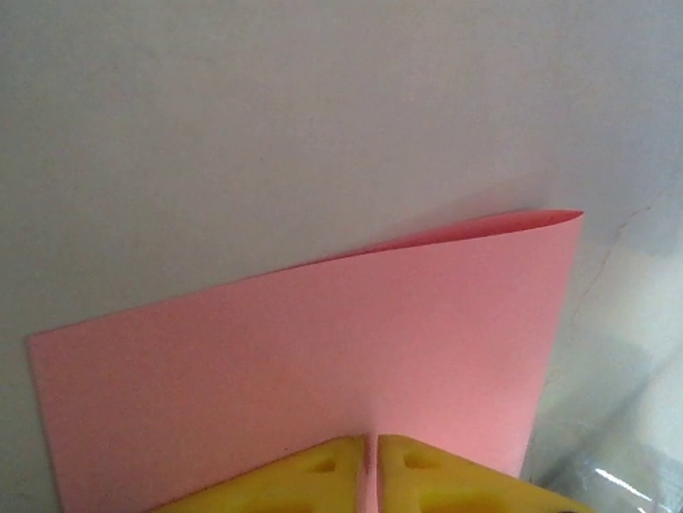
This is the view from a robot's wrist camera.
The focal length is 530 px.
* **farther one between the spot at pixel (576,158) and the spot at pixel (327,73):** The spot at pixel (576,158).
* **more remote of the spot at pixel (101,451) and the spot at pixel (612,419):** The spot at pixel (612,419).
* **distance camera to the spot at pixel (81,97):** 5.0 cm.
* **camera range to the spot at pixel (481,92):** 8.8 cm.
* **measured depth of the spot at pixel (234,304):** 6.7 cm.
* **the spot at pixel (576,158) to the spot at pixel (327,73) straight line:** 7.3 cm.
